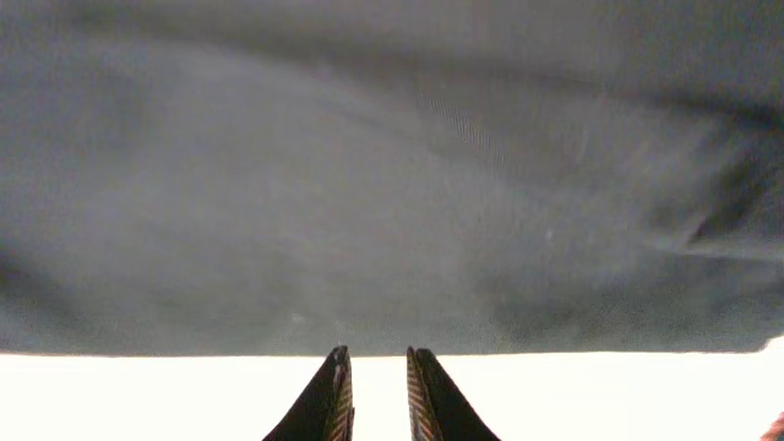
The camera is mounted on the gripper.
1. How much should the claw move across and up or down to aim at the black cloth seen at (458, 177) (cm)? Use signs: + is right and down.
(2.5, -2.5)
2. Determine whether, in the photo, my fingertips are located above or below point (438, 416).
above
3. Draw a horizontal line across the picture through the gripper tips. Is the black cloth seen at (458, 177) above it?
yes
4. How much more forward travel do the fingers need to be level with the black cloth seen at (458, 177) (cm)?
6.7
